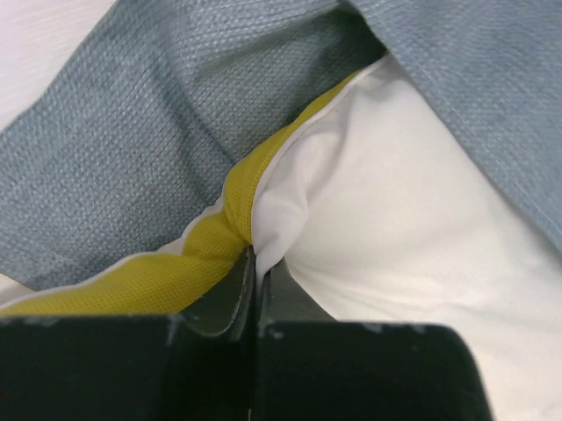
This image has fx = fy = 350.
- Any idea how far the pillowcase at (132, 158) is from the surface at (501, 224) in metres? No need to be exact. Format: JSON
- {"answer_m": 0.19}
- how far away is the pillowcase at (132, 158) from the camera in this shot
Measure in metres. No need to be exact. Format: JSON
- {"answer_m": 0.16}
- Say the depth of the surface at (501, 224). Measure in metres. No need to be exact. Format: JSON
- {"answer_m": 0.17}
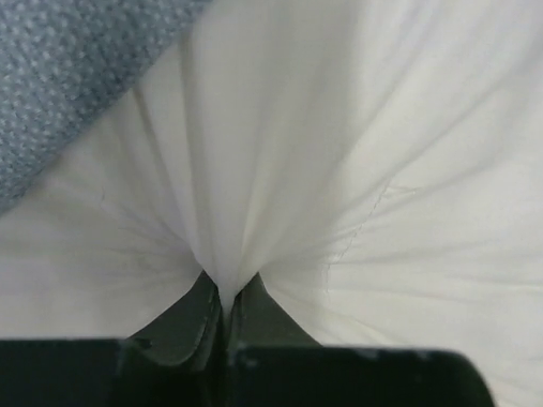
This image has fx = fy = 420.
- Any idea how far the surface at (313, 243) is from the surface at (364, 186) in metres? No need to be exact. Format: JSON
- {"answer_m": 0.03}
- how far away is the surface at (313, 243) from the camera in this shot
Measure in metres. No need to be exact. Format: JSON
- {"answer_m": 0.15}
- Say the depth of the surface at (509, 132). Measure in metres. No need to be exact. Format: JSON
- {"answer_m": 0.16}
